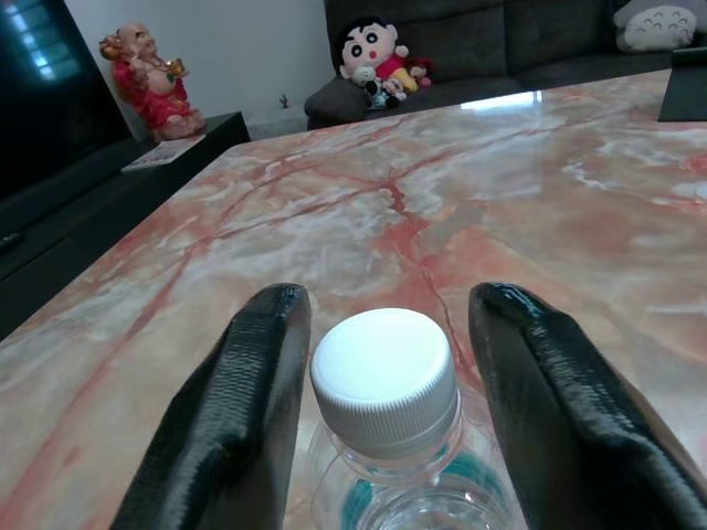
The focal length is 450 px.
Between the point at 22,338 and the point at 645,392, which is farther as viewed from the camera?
the point at 22,338

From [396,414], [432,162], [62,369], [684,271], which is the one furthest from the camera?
[432,162]

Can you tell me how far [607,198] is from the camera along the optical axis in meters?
0.37

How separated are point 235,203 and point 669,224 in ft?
1.45

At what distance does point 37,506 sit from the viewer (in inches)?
9.31

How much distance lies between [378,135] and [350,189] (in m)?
0.19

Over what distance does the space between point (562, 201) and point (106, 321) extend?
40.2 cm

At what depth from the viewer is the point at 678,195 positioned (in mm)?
346

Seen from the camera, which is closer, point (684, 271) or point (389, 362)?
point (389, 362)

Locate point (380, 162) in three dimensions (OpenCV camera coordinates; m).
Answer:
(0.028, -0.125, 0.552)

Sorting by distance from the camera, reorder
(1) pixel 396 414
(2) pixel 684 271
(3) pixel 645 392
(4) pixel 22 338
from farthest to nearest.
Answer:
(4) pixel 22 338 > (2) pixel 684 271 > (3) pixel 645 392 > (1) pixel 396 414

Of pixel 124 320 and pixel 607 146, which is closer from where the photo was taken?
pixel 124 320

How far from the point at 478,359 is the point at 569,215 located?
0.999 ft

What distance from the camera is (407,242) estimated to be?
14.86 inches

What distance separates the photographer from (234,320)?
0.249ft

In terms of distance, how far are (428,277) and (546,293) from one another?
0.08 m

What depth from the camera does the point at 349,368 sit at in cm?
9.0

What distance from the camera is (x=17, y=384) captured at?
335mm

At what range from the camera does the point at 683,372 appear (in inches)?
8.49

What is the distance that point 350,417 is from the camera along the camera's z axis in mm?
86

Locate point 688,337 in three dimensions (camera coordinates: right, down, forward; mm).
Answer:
(173, 38, 232)

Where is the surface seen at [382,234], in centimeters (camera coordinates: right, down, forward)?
(2.2, -2.6, 39.8)

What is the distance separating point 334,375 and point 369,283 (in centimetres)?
25.1
